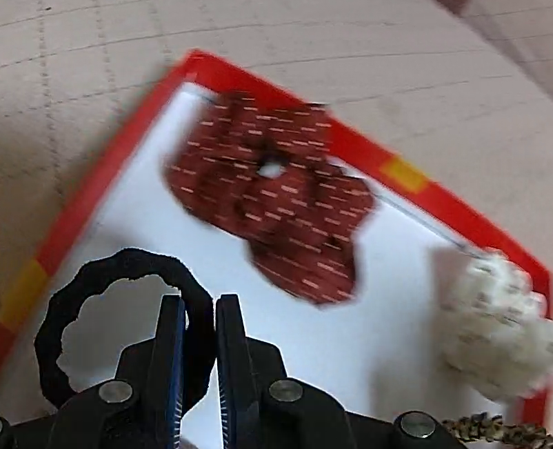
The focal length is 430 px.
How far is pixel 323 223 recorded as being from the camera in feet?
0.57

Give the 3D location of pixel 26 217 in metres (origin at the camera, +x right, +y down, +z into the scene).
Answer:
(-0.104, -0.002, 0.156)

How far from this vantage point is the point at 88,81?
19.3cm

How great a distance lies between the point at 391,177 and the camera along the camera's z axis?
0.724ft

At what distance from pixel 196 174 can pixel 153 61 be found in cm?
8.8

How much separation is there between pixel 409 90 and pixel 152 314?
24.5 centimetres

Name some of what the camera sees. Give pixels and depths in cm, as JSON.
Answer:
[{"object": "red-rimmed tray", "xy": [94, 193], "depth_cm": 15.1}]

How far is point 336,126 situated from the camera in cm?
20.6

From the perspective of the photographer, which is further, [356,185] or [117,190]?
[356,185]

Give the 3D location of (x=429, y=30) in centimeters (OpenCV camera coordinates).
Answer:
(15.5, -18.1, 36.2)

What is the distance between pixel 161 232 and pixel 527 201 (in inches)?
11.55

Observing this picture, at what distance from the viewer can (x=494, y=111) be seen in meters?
0.34

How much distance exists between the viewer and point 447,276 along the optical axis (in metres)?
0.23

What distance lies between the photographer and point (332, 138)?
211 mm

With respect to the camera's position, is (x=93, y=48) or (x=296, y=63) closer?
(x=93, y=48)

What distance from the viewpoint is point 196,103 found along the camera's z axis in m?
0.20

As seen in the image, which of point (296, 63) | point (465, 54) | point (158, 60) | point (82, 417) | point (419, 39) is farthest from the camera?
point (465, 54)

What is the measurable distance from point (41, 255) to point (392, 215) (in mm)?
176
